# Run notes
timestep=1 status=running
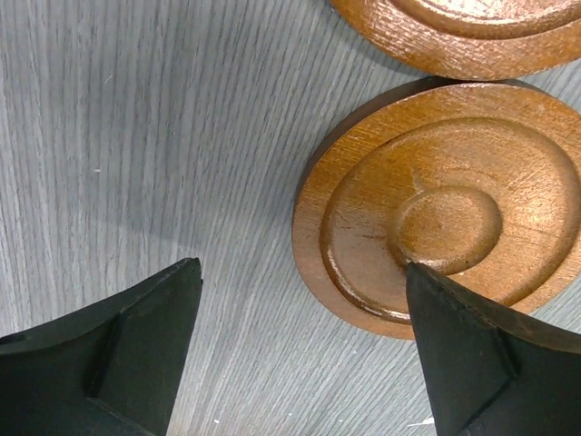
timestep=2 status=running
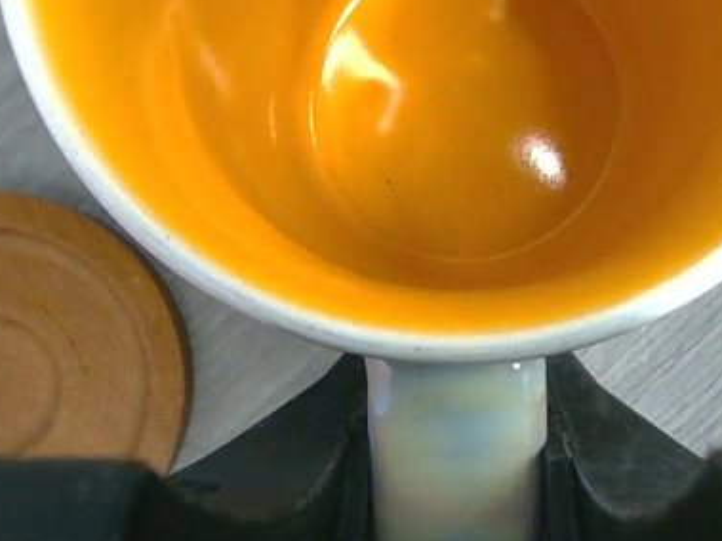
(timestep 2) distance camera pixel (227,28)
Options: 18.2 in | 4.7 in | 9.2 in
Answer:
4.7 in
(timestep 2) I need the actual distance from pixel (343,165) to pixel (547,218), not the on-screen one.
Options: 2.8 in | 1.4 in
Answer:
1.4 in
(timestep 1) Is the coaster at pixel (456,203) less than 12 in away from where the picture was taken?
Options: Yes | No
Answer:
Yes
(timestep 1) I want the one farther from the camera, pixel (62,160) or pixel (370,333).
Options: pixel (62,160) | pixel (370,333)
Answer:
pixel (370,333)
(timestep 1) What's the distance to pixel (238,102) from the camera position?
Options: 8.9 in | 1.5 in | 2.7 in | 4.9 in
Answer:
4.9 in
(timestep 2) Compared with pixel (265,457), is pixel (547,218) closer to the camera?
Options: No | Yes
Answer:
No
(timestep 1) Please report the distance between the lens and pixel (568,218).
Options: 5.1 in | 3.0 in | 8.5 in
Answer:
5.1 in
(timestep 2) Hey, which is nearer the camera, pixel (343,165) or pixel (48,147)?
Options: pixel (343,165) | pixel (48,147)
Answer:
pixel (343,165)
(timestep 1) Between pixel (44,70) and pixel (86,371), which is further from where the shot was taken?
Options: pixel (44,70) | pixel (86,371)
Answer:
pixel (44,70)
